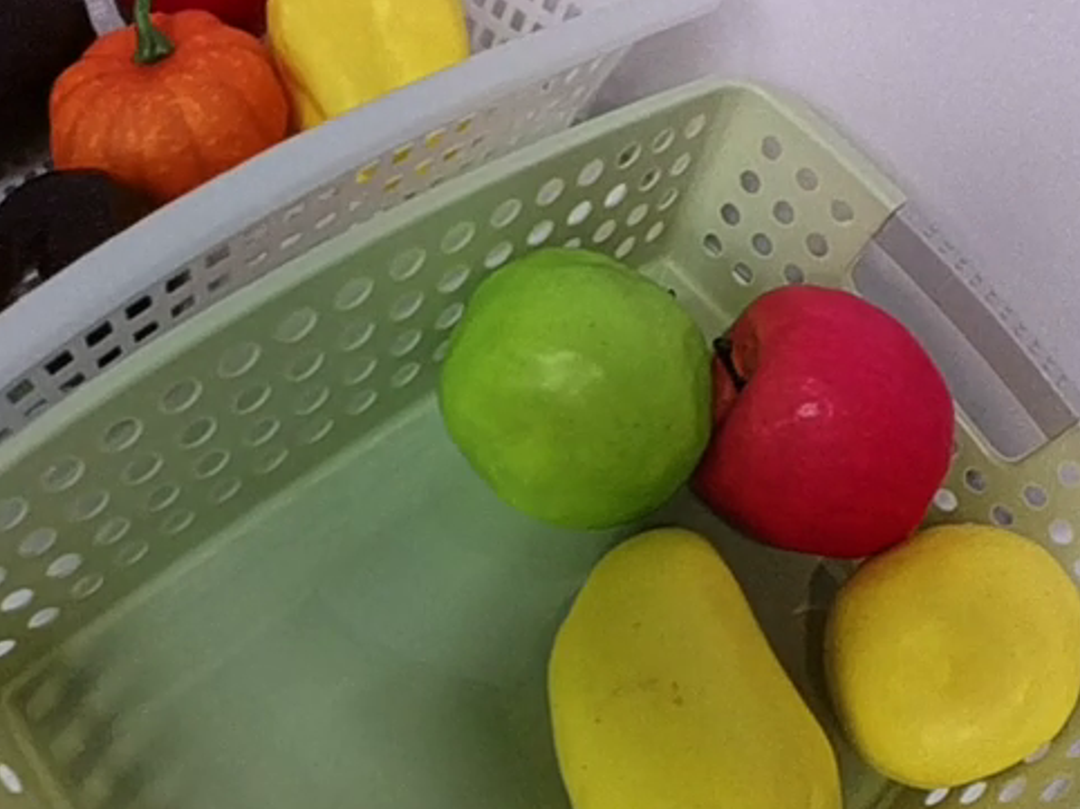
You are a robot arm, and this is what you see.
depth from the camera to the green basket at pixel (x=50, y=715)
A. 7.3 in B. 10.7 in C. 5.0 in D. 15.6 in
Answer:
A
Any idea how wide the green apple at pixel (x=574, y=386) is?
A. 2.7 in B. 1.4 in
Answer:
A
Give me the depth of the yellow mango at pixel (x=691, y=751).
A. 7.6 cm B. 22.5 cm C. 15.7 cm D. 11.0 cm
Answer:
C
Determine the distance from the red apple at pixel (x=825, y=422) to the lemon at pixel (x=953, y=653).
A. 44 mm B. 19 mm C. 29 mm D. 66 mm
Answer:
D
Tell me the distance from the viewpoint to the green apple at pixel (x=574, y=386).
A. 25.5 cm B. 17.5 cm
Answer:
B
